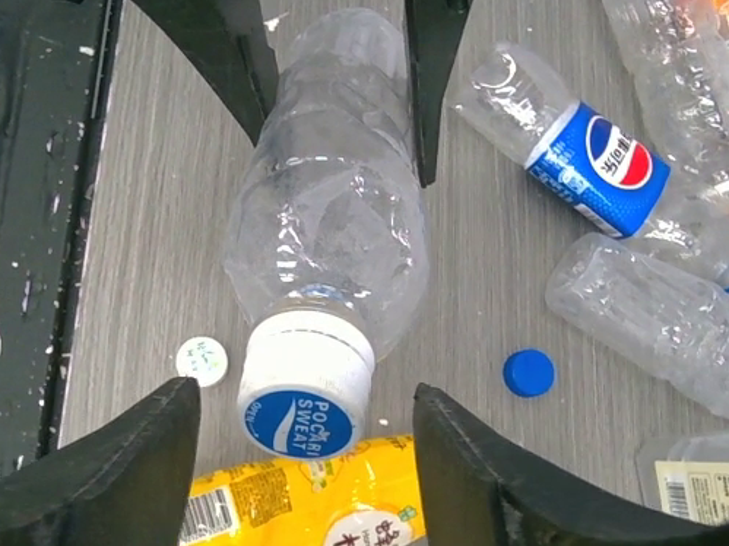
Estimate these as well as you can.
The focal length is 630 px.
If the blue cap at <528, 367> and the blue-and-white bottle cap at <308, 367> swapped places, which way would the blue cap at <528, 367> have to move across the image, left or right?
Left
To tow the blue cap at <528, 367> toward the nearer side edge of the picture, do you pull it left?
No
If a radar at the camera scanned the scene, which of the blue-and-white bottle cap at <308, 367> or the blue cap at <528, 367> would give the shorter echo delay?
The blue-and-white bottle cap
